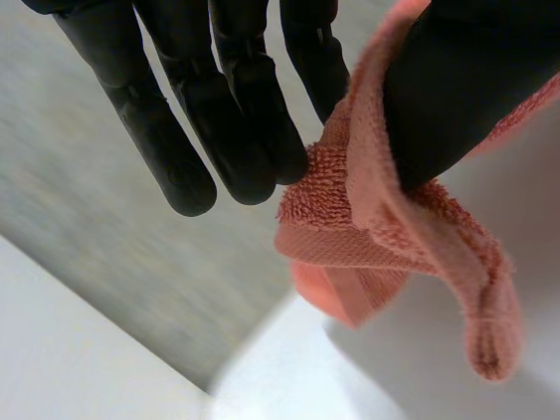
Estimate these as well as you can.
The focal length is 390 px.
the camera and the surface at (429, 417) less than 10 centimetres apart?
no

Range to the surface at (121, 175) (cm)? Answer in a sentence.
From the lens, the surface at (121, 175) is about 57.1 centimetres away.

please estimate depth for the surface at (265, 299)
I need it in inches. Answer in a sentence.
The surface at (265, 299) appears at a camera distance of 24.3 inches.

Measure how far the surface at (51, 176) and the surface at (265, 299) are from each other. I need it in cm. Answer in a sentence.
The surface at (51, 176) and the surface at (265, 299) are 35.8 centimetres apart.

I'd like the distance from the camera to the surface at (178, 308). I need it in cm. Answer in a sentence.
The surface at (178, 308) appears at a camera distance of 60.2 centimetres.

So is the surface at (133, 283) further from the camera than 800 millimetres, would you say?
no

